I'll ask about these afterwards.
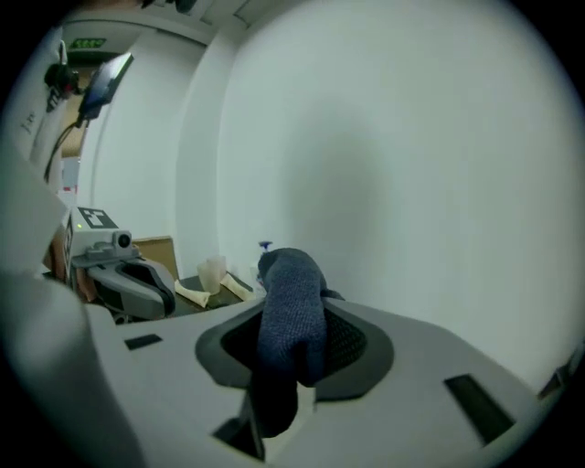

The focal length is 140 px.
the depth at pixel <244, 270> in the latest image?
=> The depth is 0.540 meters.
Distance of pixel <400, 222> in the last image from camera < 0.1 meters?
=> Nope
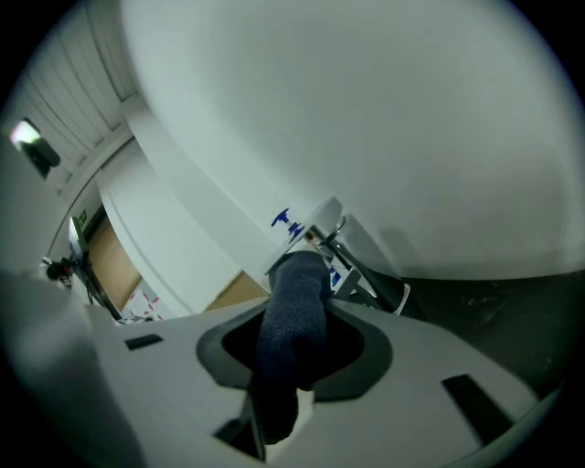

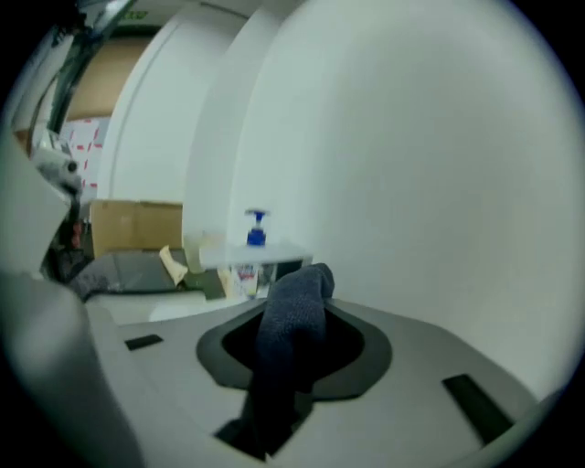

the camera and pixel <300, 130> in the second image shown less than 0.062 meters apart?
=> Nope
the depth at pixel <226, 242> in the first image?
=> Roughly 0.622 meters from the viewpoint.
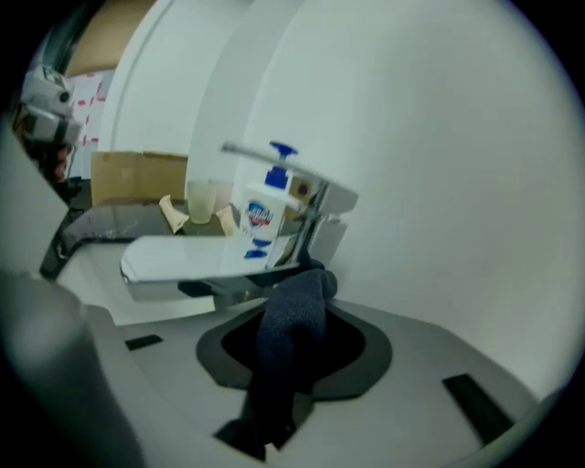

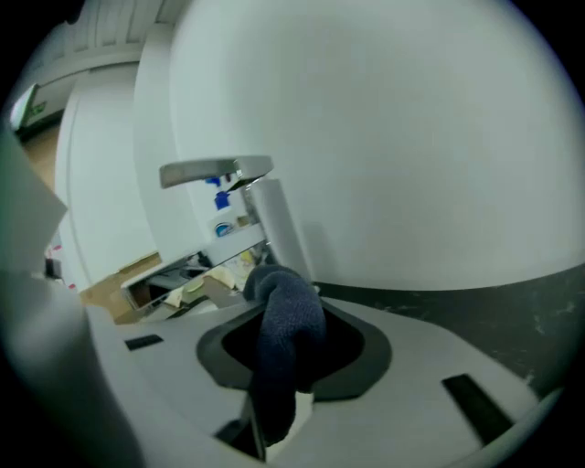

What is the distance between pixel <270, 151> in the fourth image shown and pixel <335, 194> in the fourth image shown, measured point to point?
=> About 0.303 meters.
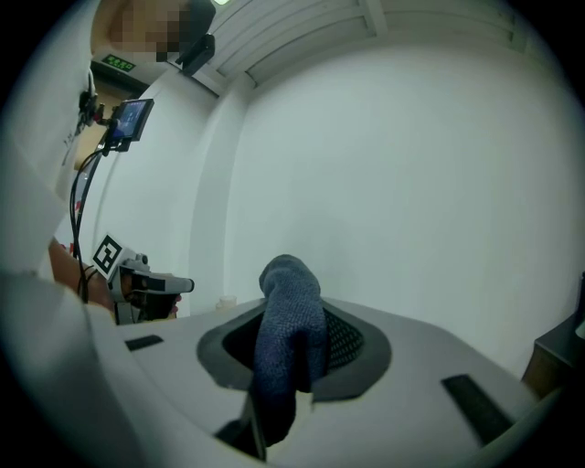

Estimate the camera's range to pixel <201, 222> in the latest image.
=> I'd estimate 0.652 meters.
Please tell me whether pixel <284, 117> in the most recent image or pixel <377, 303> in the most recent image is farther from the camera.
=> The more distant is pixel <284, 117> in the most recent image.
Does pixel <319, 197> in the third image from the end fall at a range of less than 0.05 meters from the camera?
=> Nope
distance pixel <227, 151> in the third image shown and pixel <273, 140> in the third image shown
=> They're about 0.356 meters apart.
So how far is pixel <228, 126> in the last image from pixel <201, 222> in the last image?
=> It's about 0.737 meters.
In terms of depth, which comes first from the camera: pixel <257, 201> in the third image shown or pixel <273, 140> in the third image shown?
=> Pixel <273, 140> in the third image shown, I think.
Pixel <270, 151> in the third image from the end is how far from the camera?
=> It's 0.316 meters away.
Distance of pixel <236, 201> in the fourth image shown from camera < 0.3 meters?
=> Nope
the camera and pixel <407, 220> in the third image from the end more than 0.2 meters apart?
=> Nope
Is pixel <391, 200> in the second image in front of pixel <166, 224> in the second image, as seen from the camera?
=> Yep
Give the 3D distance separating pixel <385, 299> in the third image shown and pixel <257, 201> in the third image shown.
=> Best guess: 0.338 meters.
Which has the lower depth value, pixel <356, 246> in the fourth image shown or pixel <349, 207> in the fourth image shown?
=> Looks like pixel <349, 207> in the fourth image shown.
